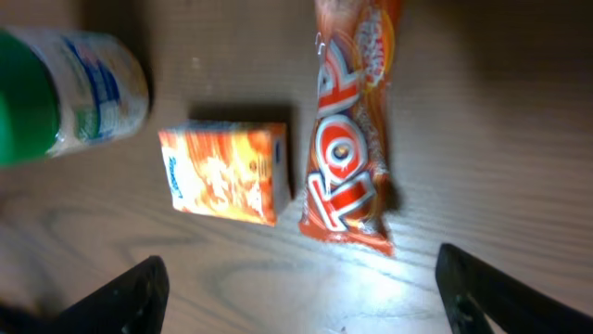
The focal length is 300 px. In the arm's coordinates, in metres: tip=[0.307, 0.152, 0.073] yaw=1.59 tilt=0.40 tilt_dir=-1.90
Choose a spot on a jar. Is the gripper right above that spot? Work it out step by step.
Jar: at (56, 93)
Spot straight below the gripper: (336, 208)
Offset right in the picture ≈ -0.138 m
Offset up in the picture ≈ 0.052 m
Picture right, in the arm's axes = (cos(yaw), sin(yaw)) = (cos(1.59), sin(1.59)) = (-0.019, 1.000)
Picture up, in the arm's axes = (-sin(yaw), cos(yaw)) = (-1.000, -0.019)
Move = offset right · picture right + offset up · picture up = -0.138 · (-0.019, 1.000) + 0.052 · (-1.000, -0.019) = (-0.049, -0.139) m
New position = tip + move = (0.307, 0.152) + (-0.049, -0.139) = (0.258, 0.013) m
Distance to move = √((-0.049)² + (-0.139)²) = 0.147 m
Lined up (within 0.02 m)? 0.147 ≥ 0.02, so no
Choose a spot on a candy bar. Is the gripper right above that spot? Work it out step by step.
Candy bar: at (347, 158)
Spot straight below the gripper: (336, 208)
Offset right in the picture ≈ 0.004 m
Offset up in the picture ≈ 0.026 m
Picture right, in the arm's axes = (cos(yaw), sin(yaw)) = (cos(1.59), sin(1.59)) = (-0.019, 1.000)
Picture up, in the arm's axes = (-sin(yaw), cos(yaw)) = (-1.000, -0.019)
Move = offset right · picture right + offset up · picture up = 0.004 · (-0.019, 1.000) + 0.026 · (-1.000, -0.019) = (-0.026, 0.004) m
New position = tip + move = (0.307, 0.152) + (-0.026, 0.004) = (0.281, 0.156) m
Distance to move = √((-0.026)² + 0.004²) = 0.026 m
Lined up (within 0.02 m)? 0.026 ≥ 0.02, so no
